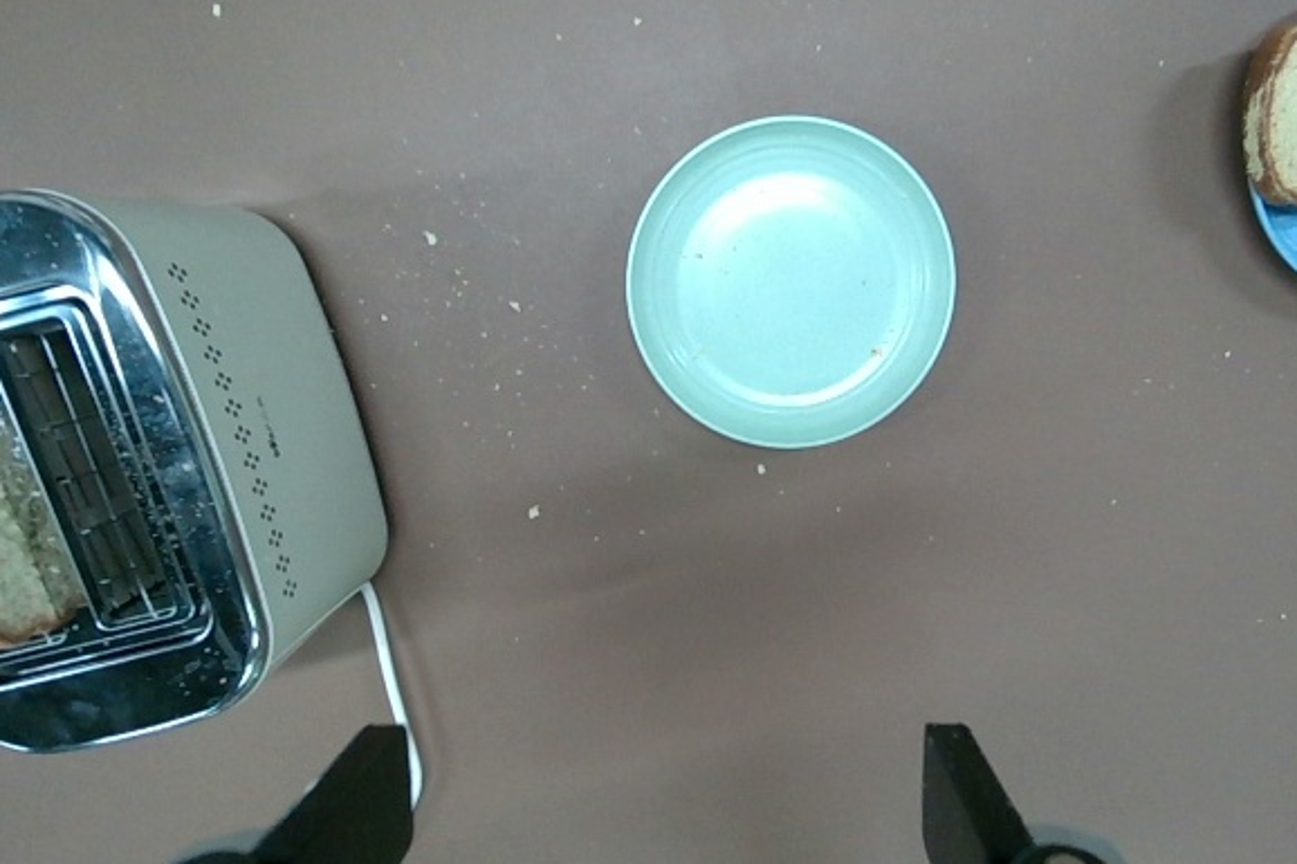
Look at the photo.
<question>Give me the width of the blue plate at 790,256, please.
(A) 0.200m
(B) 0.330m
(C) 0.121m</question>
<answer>A</answer>
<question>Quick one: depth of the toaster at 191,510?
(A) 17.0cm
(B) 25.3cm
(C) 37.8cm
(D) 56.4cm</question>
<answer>C</answer>
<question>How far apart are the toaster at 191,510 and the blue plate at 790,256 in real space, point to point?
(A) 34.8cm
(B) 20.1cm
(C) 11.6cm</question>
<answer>A</answer>
